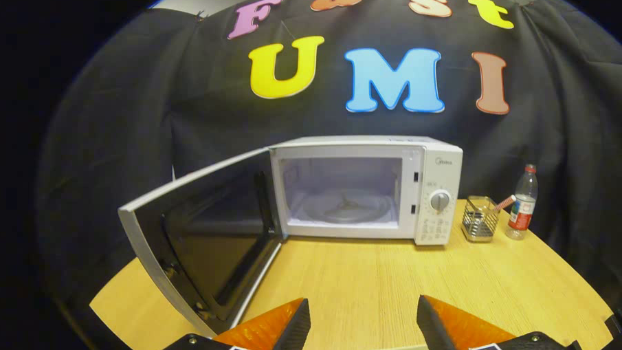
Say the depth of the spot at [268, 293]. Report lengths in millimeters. Roughly 335mm from the viewpoint.
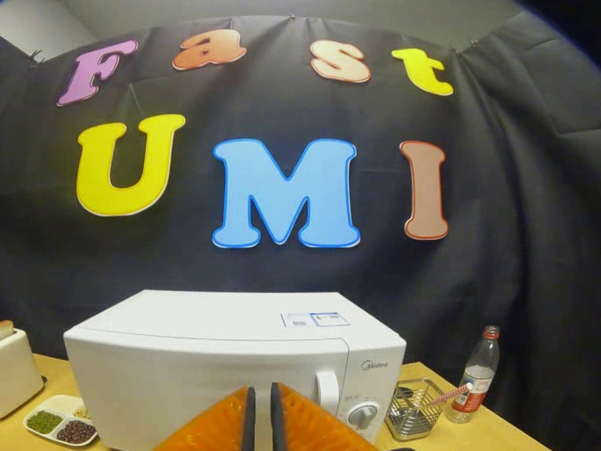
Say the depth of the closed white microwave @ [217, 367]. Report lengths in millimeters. Roughly 234mm from the viewpoint.
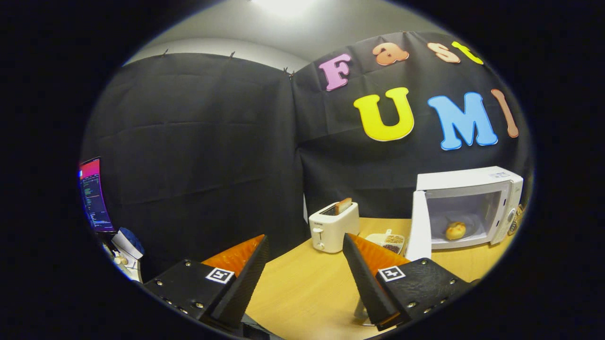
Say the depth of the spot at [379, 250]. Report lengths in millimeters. Roughly 102mm from the viewpoint.
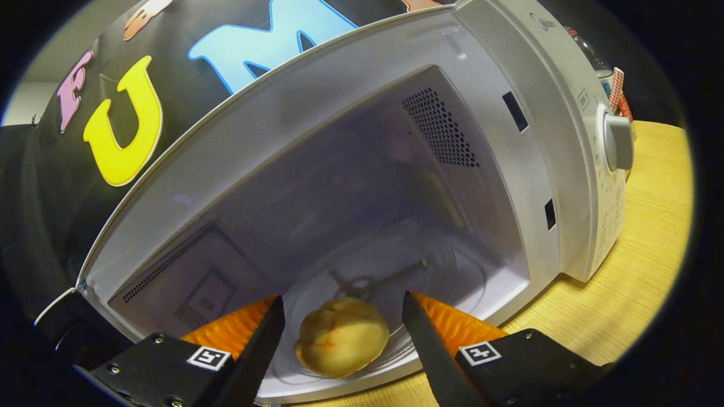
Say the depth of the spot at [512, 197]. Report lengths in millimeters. Roughly 124mm from the viewpoint.
